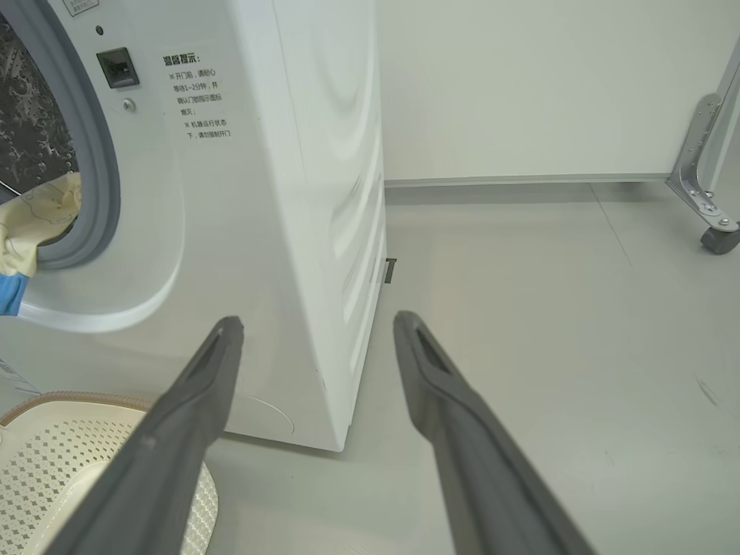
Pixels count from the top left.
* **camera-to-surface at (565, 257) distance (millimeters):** 770
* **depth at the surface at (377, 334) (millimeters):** 635
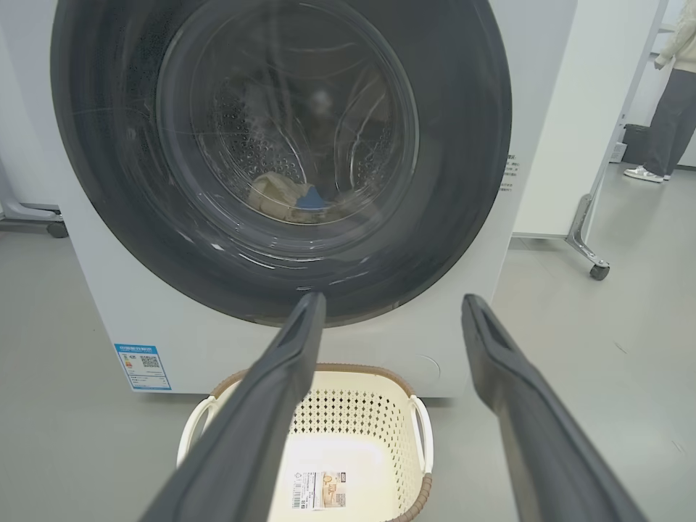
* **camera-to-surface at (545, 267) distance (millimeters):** 1105
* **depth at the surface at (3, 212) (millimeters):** 1244
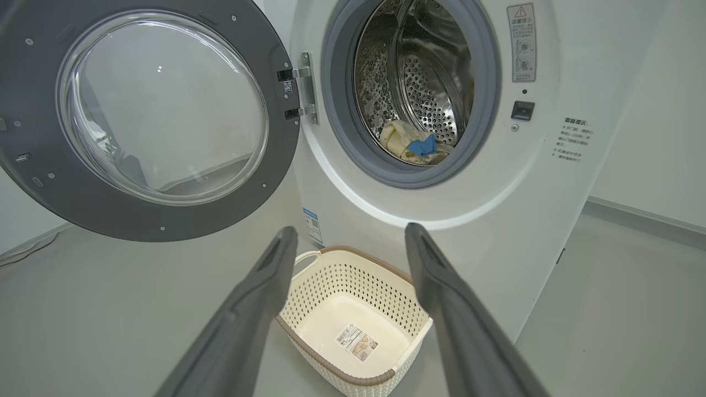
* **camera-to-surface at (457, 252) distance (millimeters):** 461
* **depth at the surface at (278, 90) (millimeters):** 503
